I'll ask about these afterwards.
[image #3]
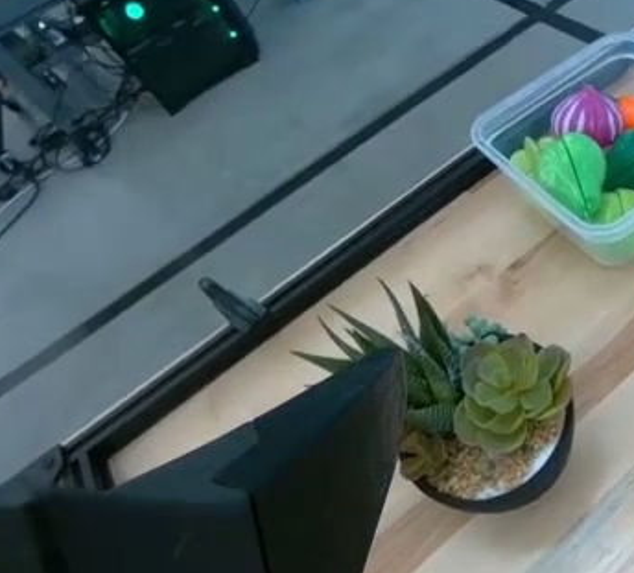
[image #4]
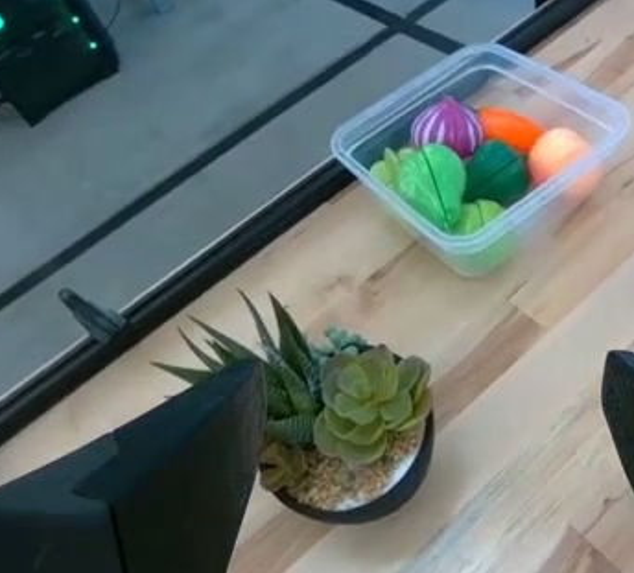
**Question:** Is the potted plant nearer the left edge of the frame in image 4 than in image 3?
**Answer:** yes

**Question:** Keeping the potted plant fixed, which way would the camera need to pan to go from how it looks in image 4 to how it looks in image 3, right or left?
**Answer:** left

